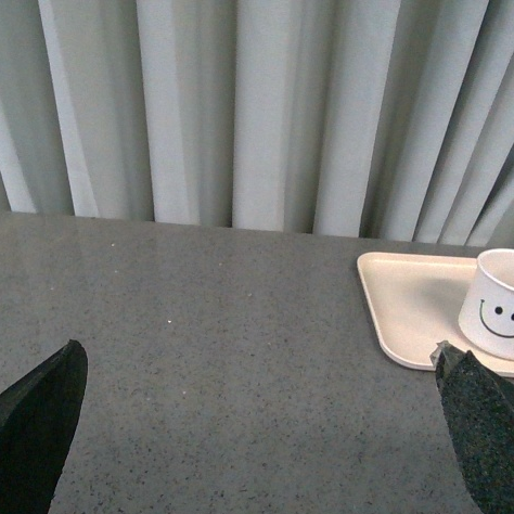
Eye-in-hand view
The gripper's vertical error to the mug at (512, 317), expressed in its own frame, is 182 mm down.
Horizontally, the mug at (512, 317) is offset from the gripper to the right.
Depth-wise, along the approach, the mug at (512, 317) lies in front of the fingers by 259 mm.
